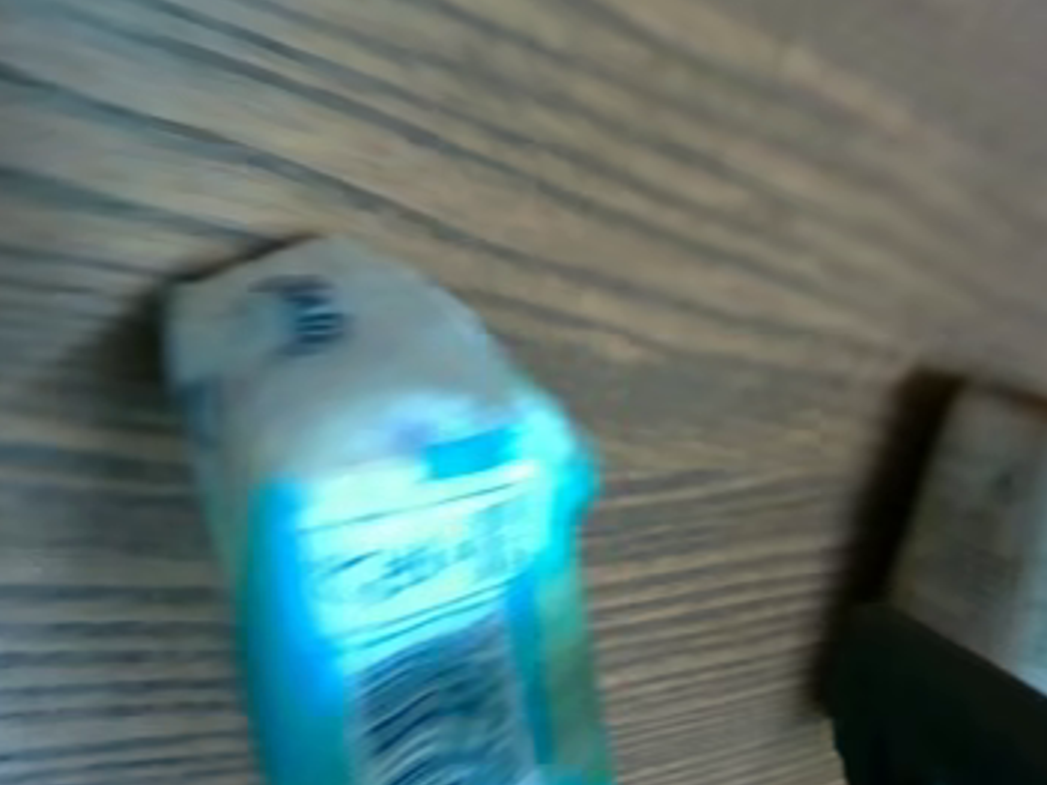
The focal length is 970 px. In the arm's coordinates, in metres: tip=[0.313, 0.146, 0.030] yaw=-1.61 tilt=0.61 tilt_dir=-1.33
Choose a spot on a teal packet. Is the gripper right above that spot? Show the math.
Teal packet: at (395, 467)
Going straight down, the gripper lands at: (428, 649)
Offset right in the image ≈ -0.010 m
Offset up in the image ≈ 0.027 m
Image right, in the arm's axes = (cos(yaw), sin(yaw)) = (cos(-1.61), sin(-1.61)) = (-0.039, -0.999)
Image up, in the arm's axes = (-sin(yaw), cos(yaw)) = (0.999, -0.039)
Move = offset right × image right + offset up × image up = -0.010 × (-0.039, -0.999) + 0.027 × (0.999, -0.039) = (0.027, 0.009) m
Goal = tip + move = (0.313, 0.146) + (0.027, 0.009) = (0.340, 0.155) m
Distance to move = √(0.027² + 0.009²) = 0.028 m
Lined up (within 0.02 m)? 0.028 ≥ 0.02, so no
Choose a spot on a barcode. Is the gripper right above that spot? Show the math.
Barcode: at (442, 717)
Going straight down, the gripper lands at: (428, 649)
Offset right in the image ≈ -0.008 m
Offset up in the image ≈ 0.006 m (as if seen from straight overhead; perspective puts the point's pixel below the landing spot)
Image right, in the arm's axes = (cos(yaw), sin(yaw)) = (cos(-1.61), sin(-1.61)) = (-0.039, -0.999)
Image up, in the arm's axes = (-sin(yaw), cos(yaw)) = (0.999, -0.039)
Move = offset right × image right + offset up × image up = -0.008 × (-0.039, -0.999) + 0.006 × (0.999, -0.039) = (0.006, 0.008) m
Goal = tip + move = (0.313, 0.146) + (0.006, 0.008) = (0.319, 0.154) m
Distance to move = √(0.006² + 0.008²) = 0.010 m
Lined up (within 0.02 m)? 0.010 < 0.02, so yes
